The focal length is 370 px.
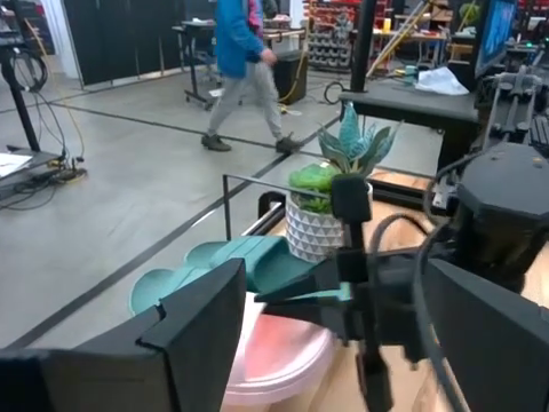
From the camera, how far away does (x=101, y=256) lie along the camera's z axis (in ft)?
7.164

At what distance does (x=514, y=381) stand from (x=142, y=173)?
3229mm

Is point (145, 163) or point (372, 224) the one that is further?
point (145, 163)

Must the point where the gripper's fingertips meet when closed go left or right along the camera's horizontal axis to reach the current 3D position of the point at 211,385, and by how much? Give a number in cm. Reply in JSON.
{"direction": "left", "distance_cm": 3.2}

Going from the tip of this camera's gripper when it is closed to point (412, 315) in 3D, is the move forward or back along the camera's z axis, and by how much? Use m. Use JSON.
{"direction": "forward", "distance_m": 0.114}

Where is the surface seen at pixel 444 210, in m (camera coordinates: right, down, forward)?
(0.395, 0.009, 0.830)

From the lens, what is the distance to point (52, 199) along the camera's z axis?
2.769m

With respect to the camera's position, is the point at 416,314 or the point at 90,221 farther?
the point at 90,221

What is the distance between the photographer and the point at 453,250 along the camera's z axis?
0.254 meters

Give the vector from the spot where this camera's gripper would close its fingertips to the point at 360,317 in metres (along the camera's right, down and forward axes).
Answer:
(0.044, 0.060, 0.153)

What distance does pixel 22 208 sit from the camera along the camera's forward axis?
8.799 feet

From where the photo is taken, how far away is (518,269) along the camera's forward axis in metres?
0.241

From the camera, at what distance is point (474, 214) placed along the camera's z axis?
0.217 m

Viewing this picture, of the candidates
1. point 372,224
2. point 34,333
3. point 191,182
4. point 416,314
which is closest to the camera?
point 416,314

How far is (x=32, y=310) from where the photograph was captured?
1.853 m

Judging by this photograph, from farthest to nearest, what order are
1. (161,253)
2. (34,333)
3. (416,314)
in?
(161,253) > (34,333) > (416,314)

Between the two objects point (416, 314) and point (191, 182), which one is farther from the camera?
point (191, 182)

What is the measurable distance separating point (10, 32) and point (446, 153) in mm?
2824

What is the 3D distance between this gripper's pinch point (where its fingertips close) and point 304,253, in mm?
524

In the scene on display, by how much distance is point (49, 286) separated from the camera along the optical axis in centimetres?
199.0

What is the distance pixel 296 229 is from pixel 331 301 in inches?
13.72

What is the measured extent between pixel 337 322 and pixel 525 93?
301mm

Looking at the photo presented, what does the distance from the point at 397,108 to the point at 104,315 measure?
1.579m

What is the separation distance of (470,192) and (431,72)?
136.6cm

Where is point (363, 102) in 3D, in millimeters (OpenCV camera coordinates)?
(315, -366, 1291)

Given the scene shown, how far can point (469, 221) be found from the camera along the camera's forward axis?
227 millimetres

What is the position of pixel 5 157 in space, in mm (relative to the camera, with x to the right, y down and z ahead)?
(-2151, -389, 3123)
